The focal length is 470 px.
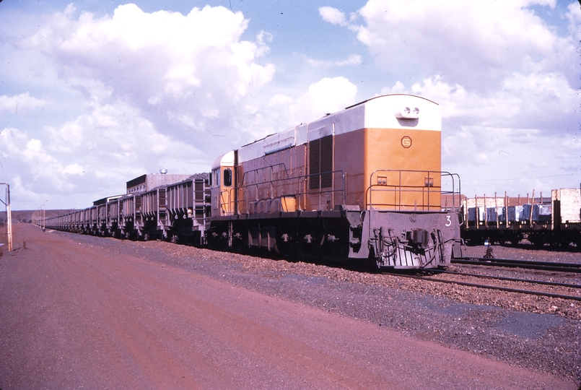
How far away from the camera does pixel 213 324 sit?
6418 millimetres

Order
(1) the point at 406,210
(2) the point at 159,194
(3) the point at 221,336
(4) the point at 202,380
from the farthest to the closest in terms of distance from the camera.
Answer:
(2) the point at 159,194, (1) the point at 406,210, (3) the point at 221,336, (4) the point at 202,380

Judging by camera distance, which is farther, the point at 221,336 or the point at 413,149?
the point at 413,149

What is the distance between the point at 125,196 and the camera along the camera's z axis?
37.3 m

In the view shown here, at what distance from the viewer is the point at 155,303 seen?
790 cm

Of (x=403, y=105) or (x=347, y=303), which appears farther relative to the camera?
(x=403, y=105)

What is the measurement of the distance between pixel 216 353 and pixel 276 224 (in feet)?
33.0

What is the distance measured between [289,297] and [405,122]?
5.71m

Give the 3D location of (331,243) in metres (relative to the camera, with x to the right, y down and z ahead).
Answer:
(1.09, 1.29, 12.36)

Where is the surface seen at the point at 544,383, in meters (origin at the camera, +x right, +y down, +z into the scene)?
(2.41, 1.79, 4.43)

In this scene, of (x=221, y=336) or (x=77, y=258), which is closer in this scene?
(x=221, y=336)

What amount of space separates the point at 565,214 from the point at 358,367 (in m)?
19.4

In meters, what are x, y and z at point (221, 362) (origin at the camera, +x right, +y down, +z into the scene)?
(-0.73, 1.76, 4.89)

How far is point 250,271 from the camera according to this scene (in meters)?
12.2

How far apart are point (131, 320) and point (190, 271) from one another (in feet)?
20.7

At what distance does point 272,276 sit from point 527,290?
17.8 ft

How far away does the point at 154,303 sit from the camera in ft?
25.9

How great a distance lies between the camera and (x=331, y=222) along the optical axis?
12.5 meters

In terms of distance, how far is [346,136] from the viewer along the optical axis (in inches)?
484

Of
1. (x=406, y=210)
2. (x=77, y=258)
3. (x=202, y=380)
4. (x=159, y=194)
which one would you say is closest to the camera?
(x=202, y=380)

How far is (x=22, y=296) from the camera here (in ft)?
30.1

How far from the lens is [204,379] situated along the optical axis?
14.6ft

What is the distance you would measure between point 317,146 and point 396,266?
14.8 feet
